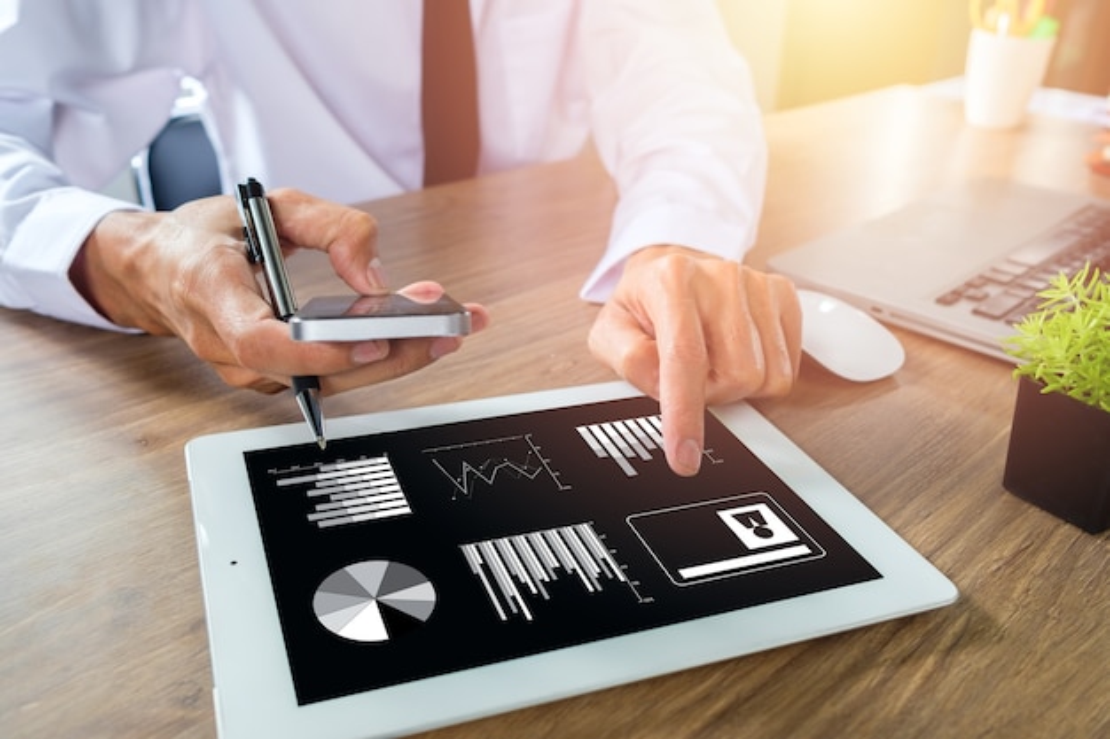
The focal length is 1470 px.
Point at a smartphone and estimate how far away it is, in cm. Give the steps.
Location: (376, 318)
Edges: (289, 321), (469, 316)
Span in the image = √((469 − 289)² + (321 − 316)²) = 180 px
Real span ≈ 7.1 cm
Depth = focal length × real span ÷ span in the image = 1470 × 7.1 ÷ 180 = 58.0 cm
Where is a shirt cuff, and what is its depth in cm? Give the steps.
Location: (667, 233)
Edges: (586, 280), (758, 213)
Span in the image = √((758 − 586)² + (280 − 213)²) = 185 px
Real span ≈ 10.6 cm
Depth = focal length × real span ÷ span in the image = 1470 × 10.6 ÷ 185 = 84.2 cm
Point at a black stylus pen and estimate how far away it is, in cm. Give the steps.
Location: (275, 284)
Edges: (247, 181), (321, 447)
Span in the image = √((321 − 247)² + (447 − 181)²) = 276 px
Real span ≈ 12.2 cm
Depth = focal length × real span ÷ span in the image = 1470 × 12.2 ÷ 276 = 65.0 cm
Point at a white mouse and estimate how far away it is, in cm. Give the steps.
Location: (848, 339)
Edges: (798, 298), (896, 371)
Span in the image = √((896 − 798)² + (371 − 298)²) = 122 px
Real span ≈ 6.1 cm
Depth = focal length × real span ÷ span in the image = 1470 × 6.1 ÷ 122 = 73.5 cm
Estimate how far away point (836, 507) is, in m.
0.615
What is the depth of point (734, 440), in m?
0.662
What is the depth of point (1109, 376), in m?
0.582
